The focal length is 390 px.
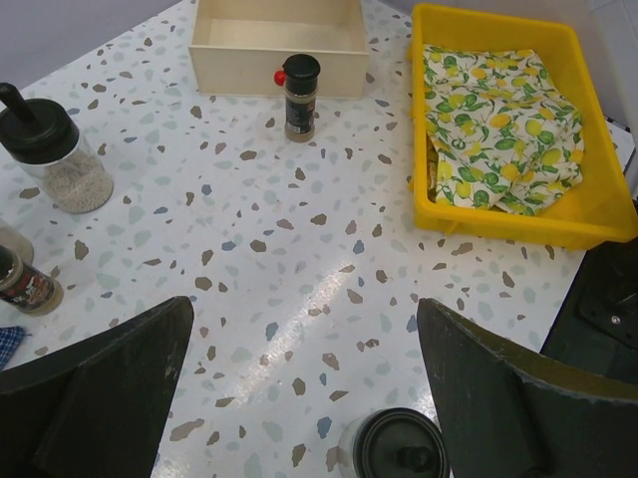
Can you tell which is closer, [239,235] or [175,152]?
[239,235]

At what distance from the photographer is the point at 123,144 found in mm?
482

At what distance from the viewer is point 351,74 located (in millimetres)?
516

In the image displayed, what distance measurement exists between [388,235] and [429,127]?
0.156 m

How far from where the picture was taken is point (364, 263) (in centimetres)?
43.6

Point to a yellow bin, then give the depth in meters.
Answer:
(518, 223), 0.404 meters

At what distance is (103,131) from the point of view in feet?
1.604

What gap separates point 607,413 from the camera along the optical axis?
51mm

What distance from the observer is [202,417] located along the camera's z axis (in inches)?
13.75

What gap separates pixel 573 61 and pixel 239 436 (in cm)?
64.7

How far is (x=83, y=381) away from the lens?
7.9 centimetres

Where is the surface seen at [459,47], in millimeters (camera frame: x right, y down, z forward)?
(213, -310, 613)

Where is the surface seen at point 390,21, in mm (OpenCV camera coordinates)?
(109, -372, 649)

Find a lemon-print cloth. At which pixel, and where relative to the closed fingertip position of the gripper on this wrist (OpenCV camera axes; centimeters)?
(498, 119), offset (22.7, -17.9, 33.9)

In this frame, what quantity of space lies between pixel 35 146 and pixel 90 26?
323 mm

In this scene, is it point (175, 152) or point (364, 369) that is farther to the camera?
point (175, 152)

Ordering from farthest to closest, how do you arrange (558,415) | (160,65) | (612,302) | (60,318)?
(160,65), (612,302), (60,318), (558,415)

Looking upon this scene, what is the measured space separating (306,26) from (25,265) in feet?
1.691

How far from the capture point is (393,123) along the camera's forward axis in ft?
1.767
